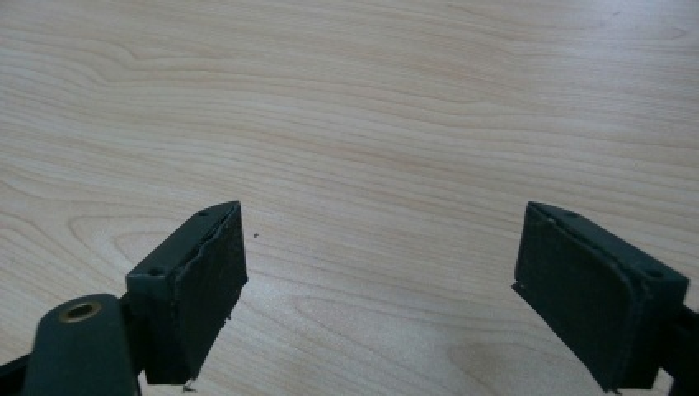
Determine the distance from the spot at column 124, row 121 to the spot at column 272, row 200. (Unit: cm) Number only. 11.2
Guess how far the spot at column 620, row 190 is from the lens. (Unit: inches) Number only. 6.0
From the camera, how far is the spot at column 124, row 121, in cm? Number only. 20.4
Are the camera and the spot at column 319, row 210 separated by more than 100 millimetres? yep
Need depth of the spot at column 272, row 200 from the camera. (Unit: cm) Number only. 16.4
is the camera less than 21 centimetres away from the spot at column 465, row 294 yep
